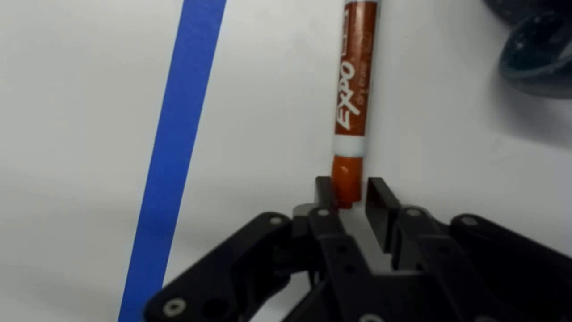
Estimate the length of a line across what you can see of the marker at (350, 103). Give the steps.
Real size ~ 1.6 cm
Endpoints: (336, 102), (367, 105)
Size in the image = sqrt((367 - 336)**2 + (105 - 102)**2) = 31 px
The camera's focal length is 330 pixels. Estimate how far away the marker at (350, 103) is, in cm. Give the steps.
Depth = focal length * real size / size in the image = 330 * 1.6 / 31 = 17.0 cm
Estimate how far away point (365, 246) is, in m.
0.188
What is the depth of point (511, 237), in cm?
11.0
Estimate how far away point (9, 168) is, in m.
0.206
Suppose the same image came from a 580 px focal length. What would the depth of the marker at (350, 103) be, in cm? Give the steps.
Depth = focal length * real size / size in the image = 580 * 1.6 / 31 = 29.9 cm
